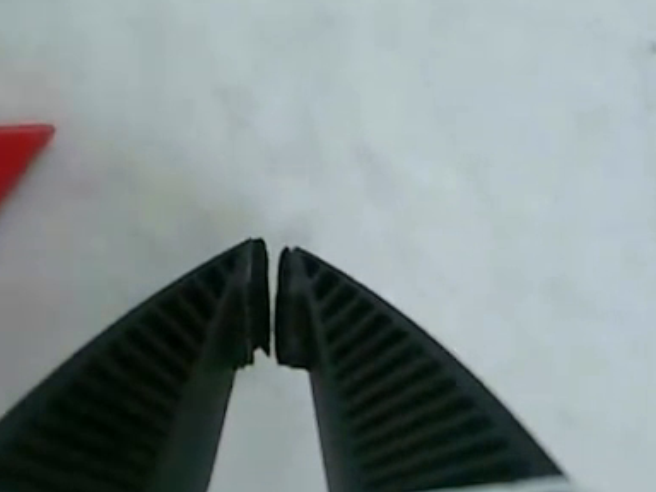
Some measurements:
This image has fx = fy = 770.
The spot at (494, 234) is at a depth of 155mm.
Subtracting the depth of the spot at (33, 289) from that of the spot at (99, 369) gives -48mm.
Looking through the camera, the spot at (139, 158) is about 145mm away.
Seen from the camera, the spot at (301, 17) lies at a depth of 140mm.
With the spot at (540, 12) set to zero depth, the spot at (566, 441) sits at 24mm.
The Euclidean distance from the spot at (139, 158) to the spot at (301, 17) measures 40mm.
